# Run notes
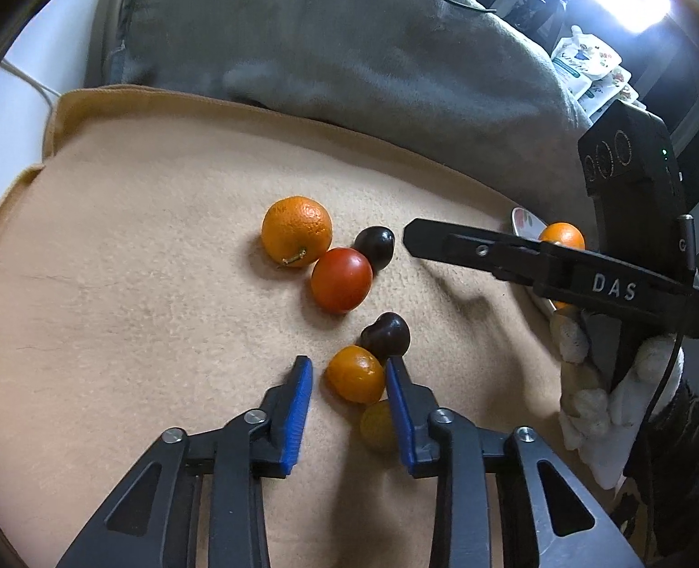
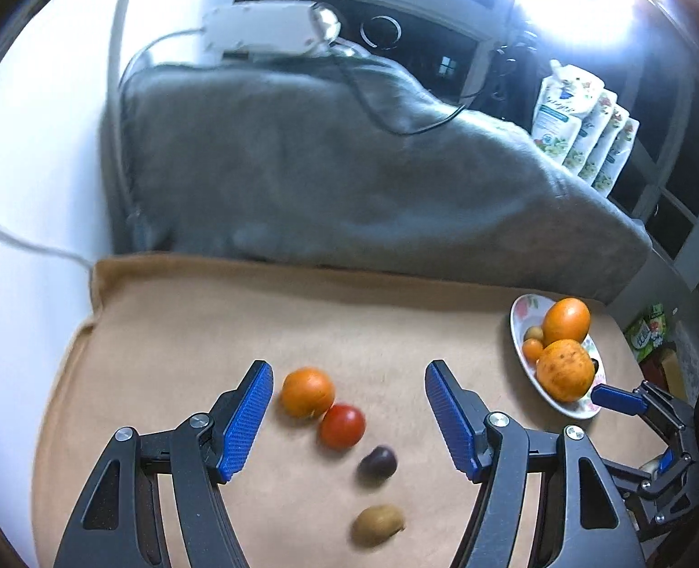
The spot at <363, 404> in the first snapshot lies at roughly 4.8 inches from the camera.
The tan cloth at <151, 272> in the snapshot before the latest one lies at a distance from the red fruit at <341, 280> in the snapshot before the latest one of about 3.7 inches.
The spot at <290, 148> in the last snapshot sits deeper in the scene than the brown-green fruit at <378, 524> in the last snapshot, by 3.1 inches.
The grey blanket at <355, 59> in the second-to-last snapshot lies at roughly 6.2 inches from the camera.
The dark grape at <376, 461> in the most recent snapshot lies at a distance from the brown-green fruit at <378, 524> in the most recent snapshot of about 1.8 inches.
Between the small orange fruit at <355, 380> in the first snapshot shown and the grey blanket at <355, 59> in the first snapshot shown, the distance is 8.4 inches.
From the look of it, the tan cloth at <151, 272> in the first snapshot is 4.3 inches from the camera.
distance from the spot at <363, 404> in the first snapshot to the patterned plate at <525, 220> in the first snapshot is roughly 12.1 inches
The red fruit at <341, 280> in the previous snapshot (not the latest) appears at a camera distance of 5.1 inches.
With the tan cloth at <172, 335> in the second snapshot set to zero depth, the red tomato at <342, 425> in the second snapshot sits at -1.4 inches.
